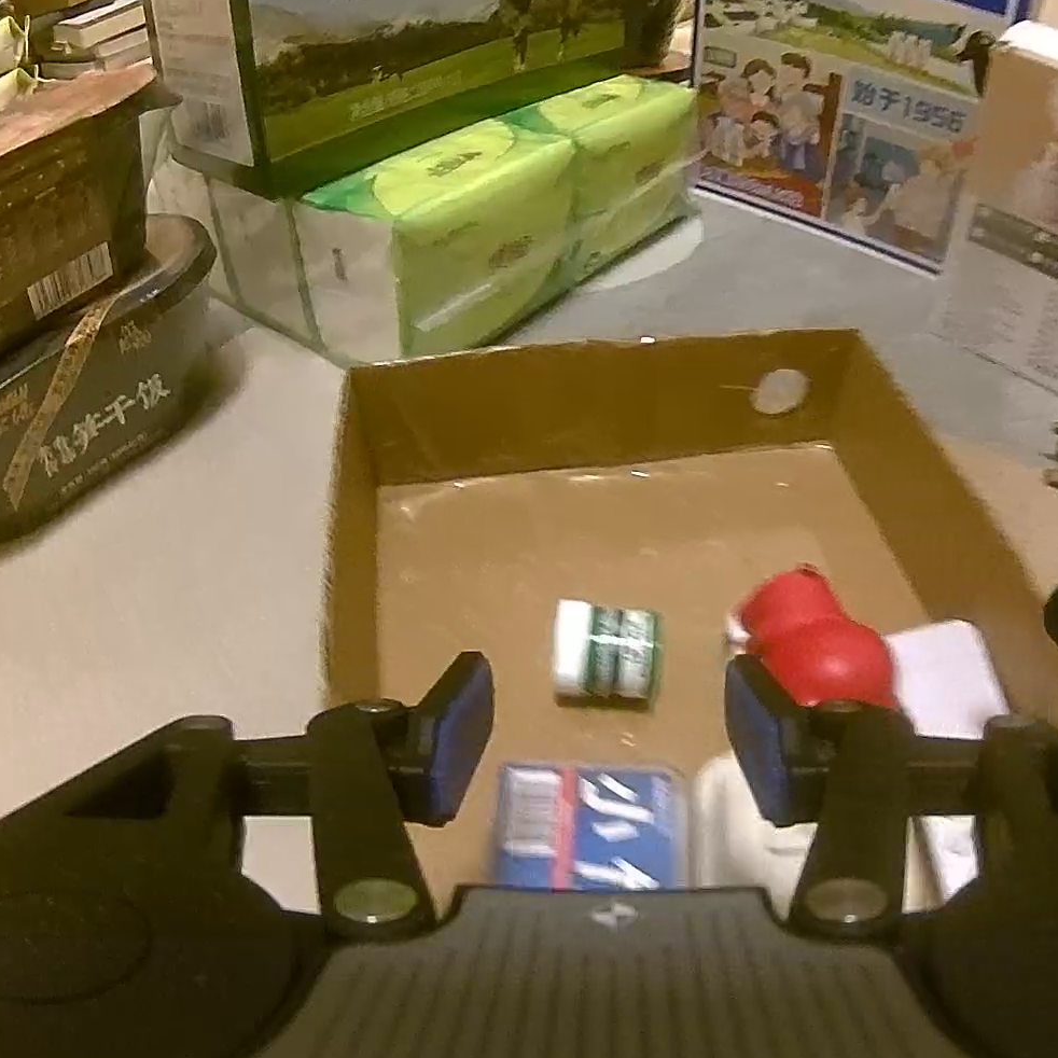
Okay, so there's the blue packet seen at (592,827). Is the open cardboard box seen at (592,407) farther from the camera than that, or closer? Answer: farther
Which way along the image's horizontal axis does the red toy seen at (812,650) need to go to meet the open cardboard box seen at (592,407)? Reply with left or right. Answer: left
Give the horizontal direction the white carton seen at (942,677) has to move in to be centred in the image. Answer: left
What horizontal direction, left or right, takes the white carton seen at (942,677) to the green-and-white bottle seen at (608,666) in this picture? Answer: left
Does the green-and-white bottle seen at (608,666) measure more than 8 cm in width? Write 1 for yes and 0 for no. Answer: 0
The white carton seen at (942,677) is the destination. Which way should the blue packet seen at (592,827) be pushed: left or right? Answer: right
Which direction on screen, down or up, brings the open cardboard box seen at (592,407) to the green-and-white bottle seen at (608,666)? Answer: down
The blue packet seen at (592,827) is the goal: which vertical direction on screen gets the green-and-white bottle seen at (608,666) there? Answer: down
